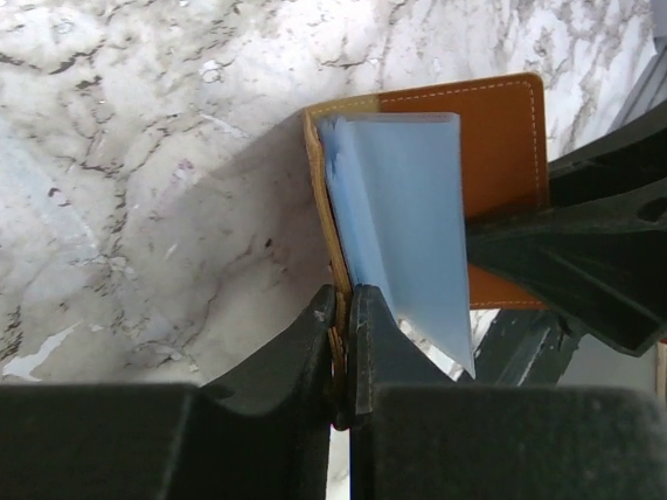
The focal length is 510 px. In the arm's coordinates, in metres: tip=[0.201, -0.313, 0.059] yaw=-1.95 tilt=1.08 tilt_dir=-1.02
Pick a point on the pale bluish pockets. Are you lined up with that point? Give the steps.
Pale bluish pockets: pixel (397, 215)
Going straight down, the gripper lands at: (247, 276)
Error right in the picture ≈ 0.011 m
Error up in the picture ≈ 0.024 m
Picture right, in the arm's axes = (cos(yaw), sin(yaw)) = (cos(-1.95), sin(-1.95)) = (-0.370, -0.929)
Picture up, in the arm's axes = (-sin(yaw), cos(yaw)) = (0.929, -0.370)
Move = error right · picture right + error up · picture up = 0.011 · (-0.370, -0.929) + 0.024 · (0.929, -0.370) = (0.018, -0.019) m
Goal = tip + move = (0.201, -0.313) + (0.018, -0.019) = (0.219, -0.332) m
Distance to move = √(0.018² + (-0.019)²) = 0.026 m
Lined up (within 0.02 m)? 0.026 ≥ 0.02, so no
